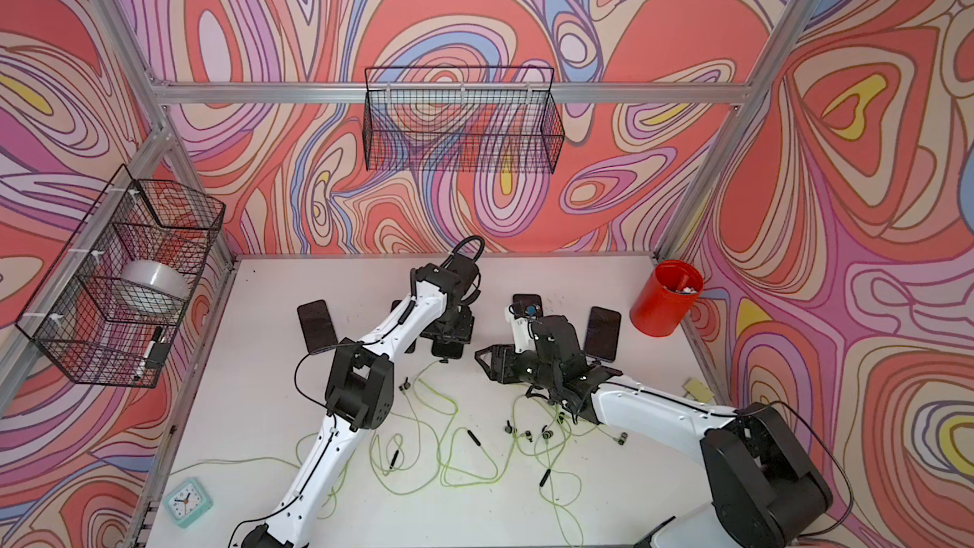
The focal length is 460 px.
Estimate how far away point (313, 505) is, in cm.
66.7
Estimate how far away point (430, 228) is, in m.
1.208
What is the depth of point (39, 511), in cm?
65.7
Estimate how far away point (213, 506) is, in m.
0.833
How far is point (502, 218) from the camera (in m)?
1.188
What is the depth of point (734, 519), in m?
0.471
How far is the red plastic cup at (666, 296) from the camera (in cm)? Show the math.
Endpoints: (646, 332), (687, 261)
Physical size ≈ 18.5 cm
Apparent size = √((687 − 646)² + (332 − 261)²) = 82 px
Distance from the camera = focal length × physical size ÷ apparent size = 460 × 18.5 ÷ 82 = 103.8 cm
